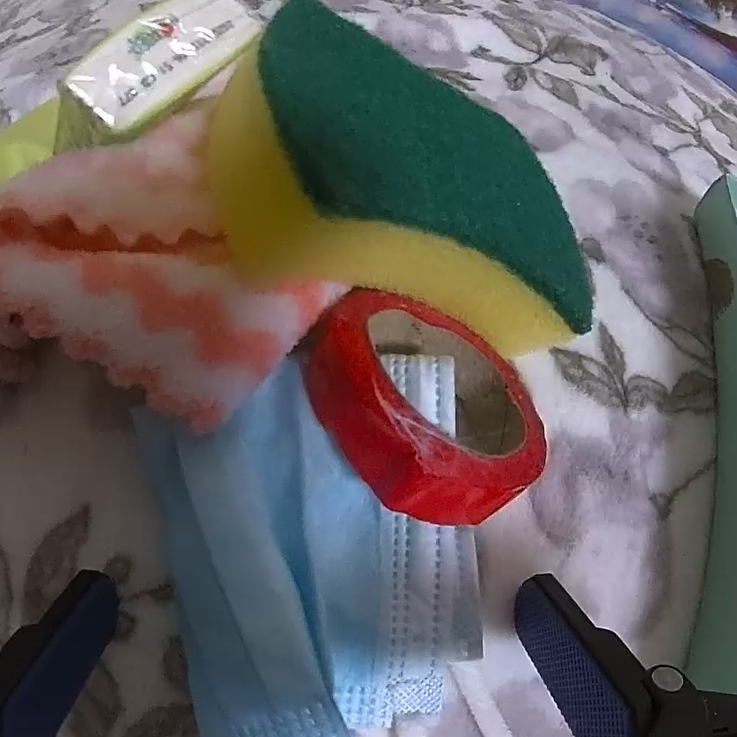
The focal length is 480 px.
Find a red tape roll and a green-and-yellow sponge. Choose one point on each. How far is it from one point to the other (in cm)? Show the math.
Red tape roll: pixel (422, 474), depth ≈ 8.3 cm
Green-and-yellow sponge: pixel (348, 166), depth ≈ 6.5 cm
Offset across the image ≈ 4.9 cm
Depth offset = 8.3 − 6.5 = 1.8 cm
Total distance = √(offset across the image² + depth offset²) = √(4.9² + 1.8²) = 5.2 cm
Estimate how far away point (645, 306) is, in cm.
13.7
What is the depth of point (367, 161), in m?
0.07
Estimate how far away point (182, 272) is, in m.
0.09
